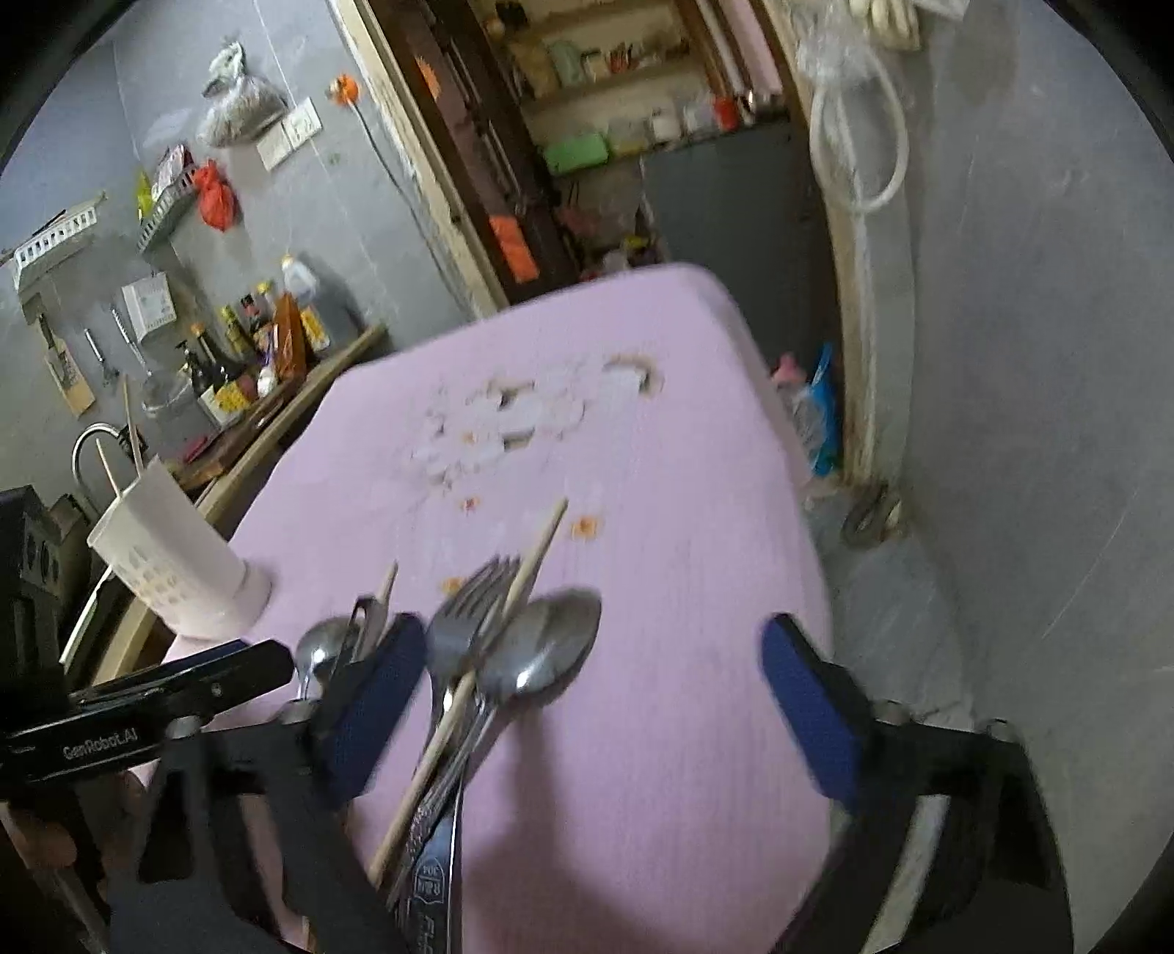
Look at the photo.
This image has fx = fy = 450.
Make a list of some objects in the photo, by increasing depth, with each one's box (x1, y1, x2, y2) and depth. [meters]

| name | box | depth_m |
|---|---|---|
| metal spoon | [386, 589, 602, 900] | 0.149 |
| metal fork | [426, 556, 520, 729] | 0.154 |
| metal spoon | [294, 616, 349, 700] | 0.176 |
| wooden chopstick | [368, 498, 568, 886] | 0.176 |
| white detergent bottle | [281, 255, 358, 360] | 0.759 |
| green plastic container | [543, 131, 609, 175] | 1.452 |

